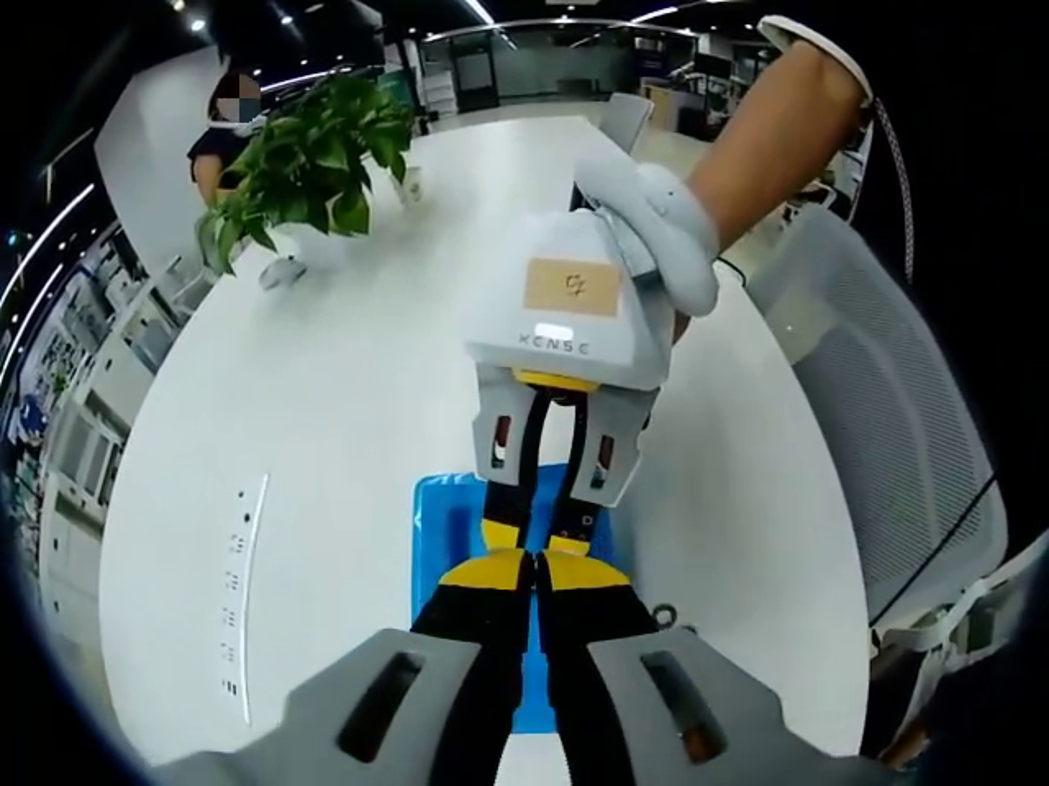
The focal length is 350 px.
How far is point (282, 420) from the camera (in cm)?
32.5
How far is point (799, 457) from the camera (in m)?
0.244
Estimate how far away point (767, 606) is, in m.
0.179
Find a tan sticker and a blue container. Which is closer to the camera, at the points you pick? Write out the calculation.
Tan sticker: pixel (563, 285), depth: about 9.1 cm
Blue container: pixel (449, 500), depth: about 23.7 cm
Compare the depths: 9.1 < 23.7
Closer: tan sticker
